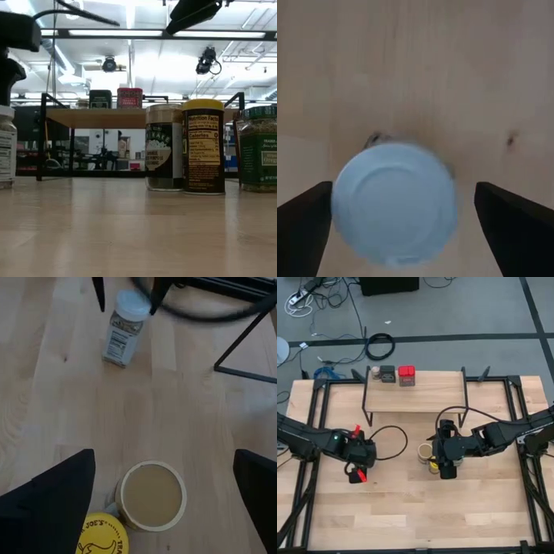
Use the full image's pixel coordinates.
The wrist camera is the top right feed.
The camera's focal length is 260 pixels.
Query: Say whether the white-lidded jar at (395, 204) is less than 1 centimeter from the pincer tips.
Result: No.
